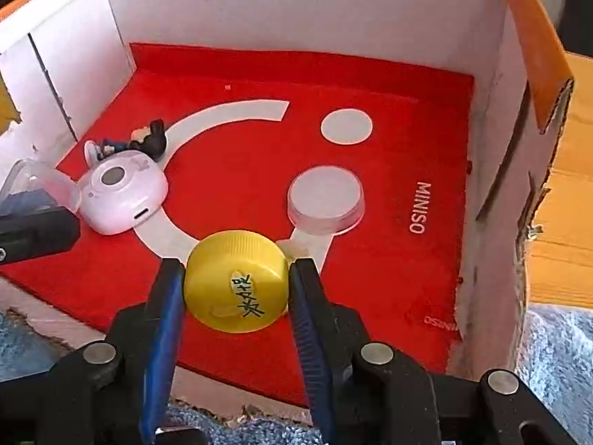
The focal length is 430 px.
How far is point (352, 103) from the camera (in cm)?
26.9
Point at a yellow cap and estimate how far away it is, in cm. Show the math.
Pixel: (235, 282)
Edges: (184, 281), (287, 281)
Apparent size = 287 - 184 = 103 px
Actual size: about 2.8 cm
Distance from the camera = focal length * actual size / apparent size = 430 * 2.8 / 103 = 11.7 cm
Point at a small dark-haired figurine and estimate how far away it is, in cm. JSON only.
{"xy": [151, 142], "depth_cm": 25.2}
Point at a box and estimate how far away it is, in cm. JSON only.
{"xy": [327, 11], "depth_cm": 24.8}
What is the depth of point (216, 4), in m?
0.276
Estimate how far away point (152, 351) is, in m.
0.080
